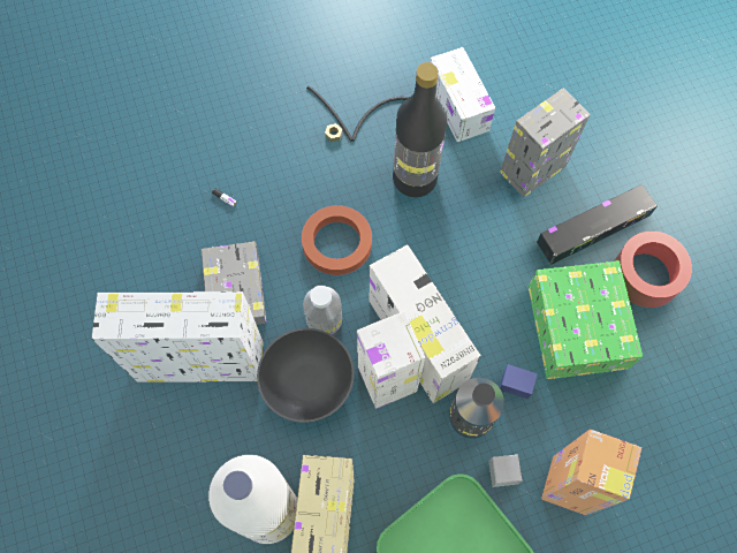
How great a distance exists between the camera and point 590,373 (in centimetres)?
125.6

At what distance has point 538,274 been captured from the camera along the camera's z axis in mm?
1240

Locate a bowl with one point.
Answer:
[305, 375]

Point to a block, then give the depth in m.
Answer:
[518,381], 1.220 m

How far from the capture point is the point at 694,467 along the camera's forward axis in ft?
3.958

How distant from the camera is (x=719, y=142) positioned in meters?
1.412

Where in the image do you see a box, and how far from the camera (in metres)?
(462, 95), 1.357 metres

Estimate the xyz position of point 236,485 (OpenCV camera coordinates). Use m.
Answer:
(-0.143, 0.227, 0.894)

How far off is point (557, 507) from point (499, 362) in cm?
23.2

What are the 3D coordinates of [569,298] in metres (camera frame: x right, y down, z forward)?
(0.305, 0.034, 1.226)

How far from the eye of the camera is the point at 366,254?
4.283 ft

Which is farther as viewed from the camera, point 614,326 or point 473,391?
point 614,326

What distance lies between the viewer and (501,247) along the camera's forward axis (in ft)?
4.386

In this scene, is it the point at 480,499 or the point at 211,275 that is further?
the point at 211,275

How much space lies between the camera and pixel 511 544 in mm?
1164

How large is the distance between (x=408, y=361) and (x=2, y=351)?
64.0 centimetres

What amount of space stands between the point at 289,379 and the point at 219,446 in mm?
141

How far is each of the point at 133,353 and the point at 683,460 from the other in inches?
32.10

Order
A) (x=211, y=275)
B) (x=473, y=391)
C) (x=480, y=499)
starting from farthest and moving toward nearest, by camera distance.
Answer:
(x=211, y=275) → (x=480, y=499) → (x=473, y=391)

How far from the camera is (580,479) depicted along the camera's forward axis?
989 millimetres
